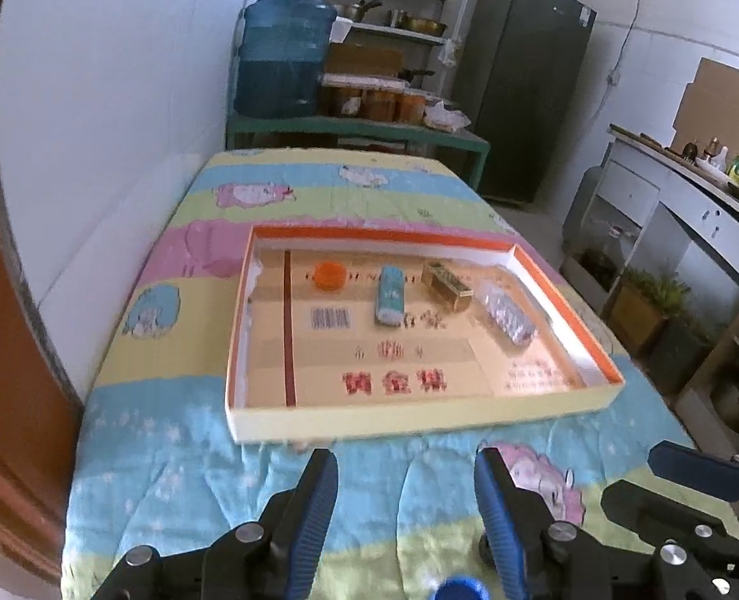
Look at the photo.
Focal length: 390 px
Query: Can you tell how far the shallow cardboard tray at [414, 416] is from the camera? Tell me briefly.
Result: That's 8.8 inches.
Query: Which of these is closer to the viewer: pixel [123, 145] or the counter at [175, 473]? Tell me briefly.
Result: The counter at [175, 473].
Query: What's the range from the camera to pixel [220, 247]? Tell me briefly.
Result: About 15.4 inches.
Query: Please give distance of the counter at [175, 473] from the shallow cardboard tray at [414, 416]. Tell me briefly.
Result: I get 5.8 inches.
